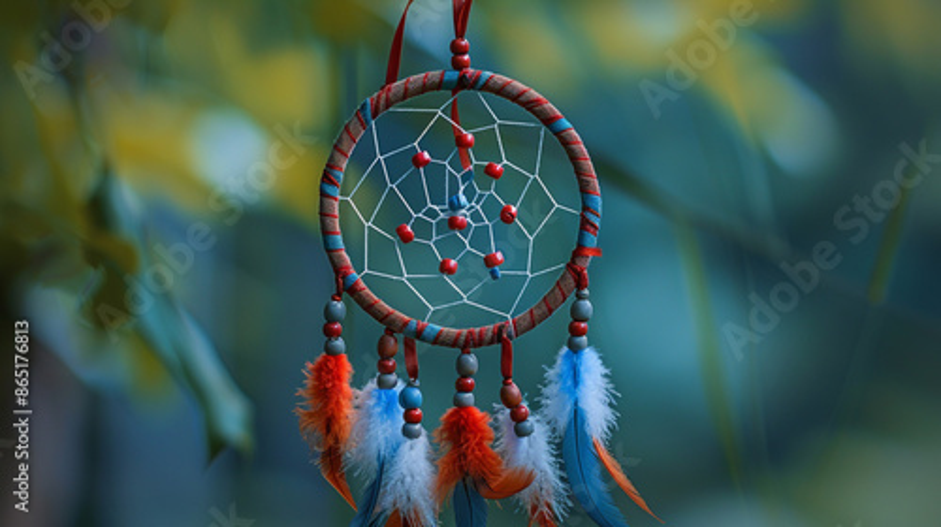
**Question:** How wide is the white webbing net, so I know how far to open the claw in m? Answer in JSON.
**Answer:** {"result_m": 0.145}

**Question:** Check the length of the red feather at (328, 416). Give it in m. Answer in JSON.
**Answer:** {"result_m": 0.088}

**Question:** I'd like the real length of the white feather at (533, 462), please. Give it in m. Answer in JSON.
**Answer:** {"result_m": 0.071}

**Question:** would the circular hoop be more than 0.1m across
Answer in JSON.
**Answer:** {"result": true}

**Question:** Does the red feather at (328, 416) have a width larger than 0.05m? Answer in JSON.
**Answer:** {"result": false}

